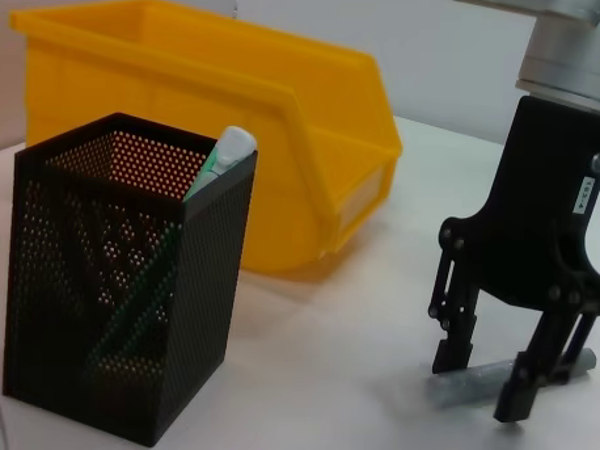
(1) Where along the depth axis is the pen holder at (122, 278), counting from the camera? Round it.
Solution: Approximately 0.31 meters.
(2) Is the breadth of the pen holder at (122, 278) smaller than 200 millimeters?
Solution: yes
